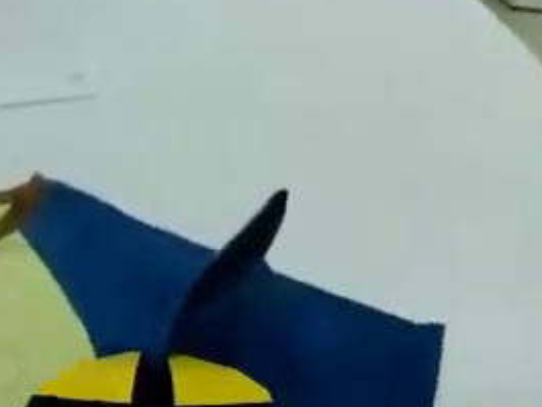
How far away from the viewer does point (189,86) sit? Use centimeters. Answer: 36.8cm
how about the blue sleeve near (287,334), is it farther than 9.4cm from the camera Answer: yes
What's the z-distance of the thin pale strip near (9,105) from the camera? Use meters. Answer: 0.368m
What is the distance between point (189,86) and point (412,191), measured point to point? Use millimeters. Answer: 211mm
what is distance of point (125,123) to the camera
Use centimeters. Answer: 33.5cm
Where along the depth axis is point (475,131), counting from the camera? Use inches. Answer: 12.3in
